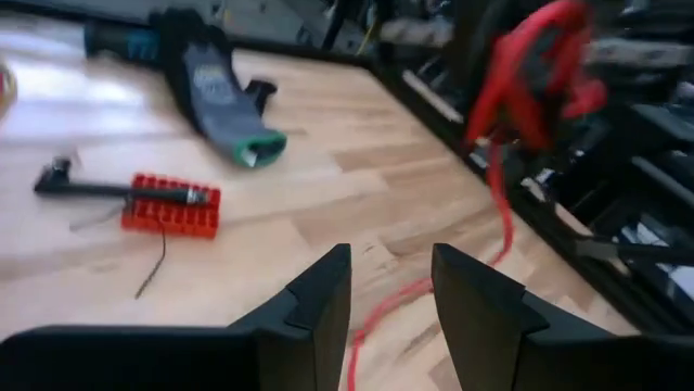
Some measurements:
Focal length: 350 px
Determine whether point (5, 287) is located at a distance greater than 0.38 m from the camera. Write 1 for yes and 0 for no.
0
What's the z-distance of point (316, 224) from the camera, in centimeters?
34.0 cm.
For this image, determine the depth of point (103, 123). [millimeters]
309 mm.
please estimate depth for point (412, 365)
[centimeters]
27.5 cm.
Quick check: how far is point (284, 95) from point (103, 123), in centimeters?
24.2 cm.
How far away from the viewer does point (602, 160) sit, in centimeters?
83.2 cm.
